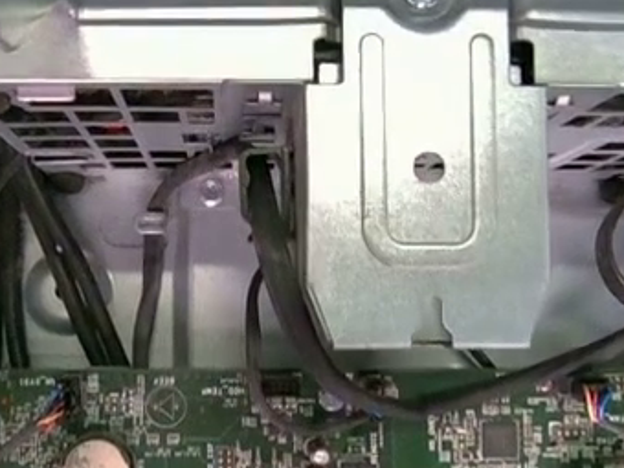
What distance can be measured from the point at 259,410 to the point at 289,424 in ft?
0.033

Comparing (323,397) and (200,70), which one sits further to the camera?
(323,397)

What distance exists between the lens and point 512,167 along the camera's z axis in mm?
150

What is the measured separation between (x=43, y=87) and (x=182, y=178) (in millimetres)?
79

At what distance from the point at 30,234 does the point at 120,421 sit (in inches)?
2.74

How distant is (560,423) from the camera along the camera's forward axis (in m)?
0.230

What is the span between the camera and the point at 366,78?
150mm

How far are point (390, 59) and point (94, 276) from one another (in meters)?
0.130

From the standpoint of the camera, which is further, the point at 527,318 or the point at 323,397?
the point at 323,397

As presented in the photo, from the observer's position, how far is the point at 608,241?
0.739ft

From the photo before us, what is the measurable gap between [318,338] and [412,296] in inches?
0.91

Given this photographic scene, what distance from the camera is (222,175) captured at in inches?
9.31

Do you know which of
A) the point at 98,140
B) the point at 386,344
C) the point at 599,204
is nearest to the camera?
the point at 386,344

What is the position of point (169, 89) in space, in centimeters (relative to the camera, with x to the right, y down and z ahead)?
(-3.0, -3.0, 15.2)

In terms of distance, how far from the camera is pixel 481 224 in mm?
148

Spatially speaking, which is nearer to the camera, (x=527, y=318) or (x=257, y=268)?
(x=527, y=318)

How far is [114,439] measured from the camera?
209 mm

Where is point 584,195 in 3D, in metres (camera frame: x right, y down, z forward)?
(0.091, -0.012, 0.256)

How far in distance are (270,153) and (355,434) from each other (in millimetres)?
99

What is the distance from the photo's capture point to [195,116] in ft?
0.567

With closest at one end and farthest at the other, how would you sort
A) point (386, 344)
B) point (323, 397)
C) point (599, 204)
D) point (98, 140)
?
point (386, 344) → point (98, 140) → point (323, 397) → point (599, 204)

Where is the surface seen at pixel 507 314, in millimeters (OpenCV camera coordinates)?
(38, 16, 147)

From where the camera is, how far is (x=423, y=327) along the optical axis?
0.145 m
